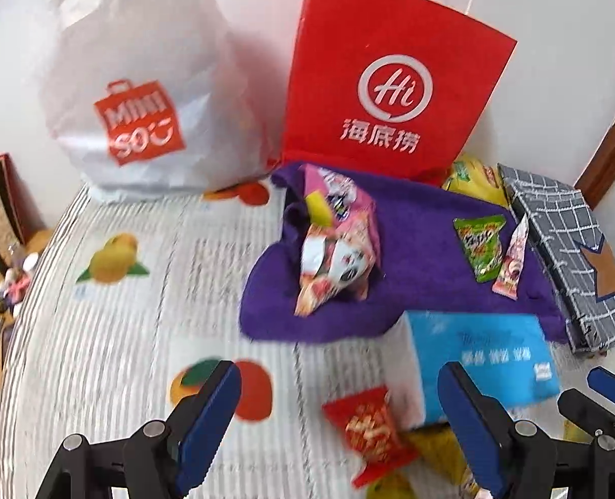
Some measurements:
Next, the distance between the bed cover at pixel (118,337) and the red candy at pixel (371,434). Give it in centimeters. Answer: About 22.5 centimeters.
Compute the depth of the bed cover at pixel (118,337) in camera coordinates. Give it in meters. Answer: About 0.231 meters.
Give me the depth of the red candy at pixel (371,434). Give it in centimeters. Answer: About 18.9 centimeters.
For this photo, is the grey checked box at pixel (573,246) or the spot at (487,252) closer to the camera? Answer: The spot at (487,252).
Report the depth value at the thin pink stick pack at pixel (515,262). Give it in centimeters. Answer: About 32.9 centimeters.
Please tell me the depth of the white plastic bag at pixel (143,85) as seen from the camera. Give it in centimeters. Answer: About 23.2 centimeters.
